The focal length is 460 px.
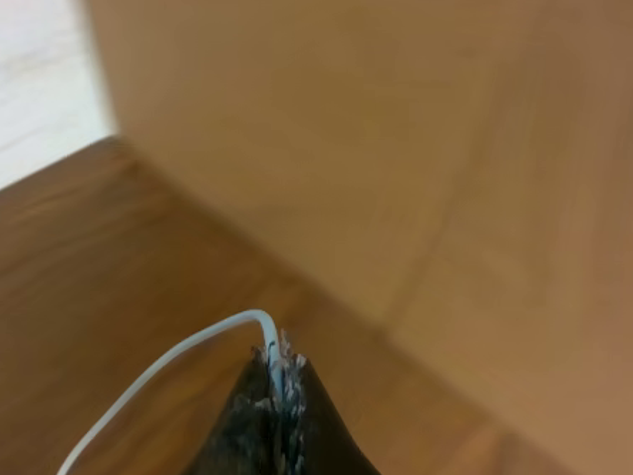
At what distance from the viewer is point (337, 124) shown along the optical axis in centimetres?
32.4

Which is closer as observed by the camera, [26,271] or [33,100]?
[26,271]

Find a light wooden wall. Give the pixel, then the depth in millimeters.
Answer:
[459, 163], 285 millimeters

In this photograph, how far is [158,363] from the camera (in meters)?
0.378

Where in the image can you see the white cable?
(168, 357)

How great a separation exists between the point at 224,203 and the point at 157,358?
0.174 m

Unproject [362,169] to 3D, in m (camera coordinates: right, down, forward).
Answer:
(0.032, -0.049, 0.333)

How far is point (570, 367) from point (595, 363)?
16 millimetres

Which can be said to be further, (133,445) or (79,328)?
(79,328)

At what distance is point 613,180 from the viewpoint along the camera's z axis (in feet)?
0.785

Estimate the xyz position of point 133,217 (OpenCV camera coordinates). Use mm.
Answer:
(-197, -22, 479)

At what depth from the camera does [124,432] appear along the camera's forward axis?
0.337 metres

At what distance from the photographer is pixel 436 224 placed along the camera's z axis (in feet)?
1.053

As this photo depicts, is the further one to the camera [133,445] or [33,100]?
[33,100]

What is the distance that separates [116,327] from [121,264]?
70 mm

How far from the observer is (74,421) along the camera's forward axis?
33.6 cm

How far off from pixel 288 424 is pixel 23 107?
0.510 m

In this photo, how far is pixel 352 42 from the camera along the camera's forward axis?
27.9cm

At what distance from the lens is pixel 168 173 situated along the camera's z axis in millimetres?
517
